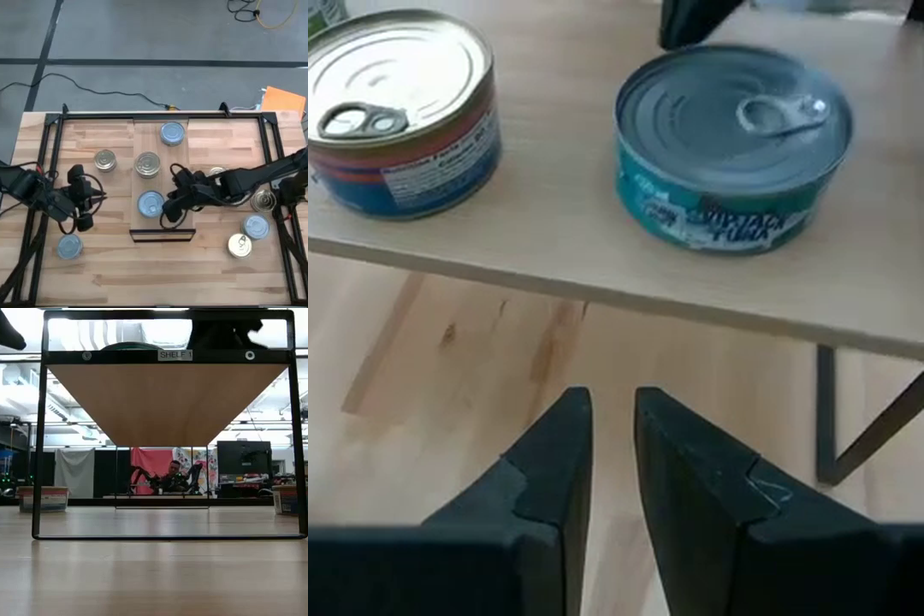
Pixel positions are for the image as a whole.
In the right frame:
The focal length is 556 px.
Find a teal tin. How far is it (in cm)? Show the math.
Pixel: (732, 120)
Edge pixels: (617, 149), (847, 149)
Size in pixels = 847 − 617 = 230 px
Real size ≈ 7.8 cm
Depth = focal length × real size / size in pixels = 556 × 7.8 / 230 = 18.9 cm
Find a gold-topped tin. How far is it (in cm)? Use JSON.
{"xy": [382, 110], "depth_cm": 20.2}
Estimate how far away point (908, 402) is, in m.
0.21
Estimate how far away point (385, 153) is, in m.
0.20
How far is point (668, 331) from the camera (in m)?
0.36
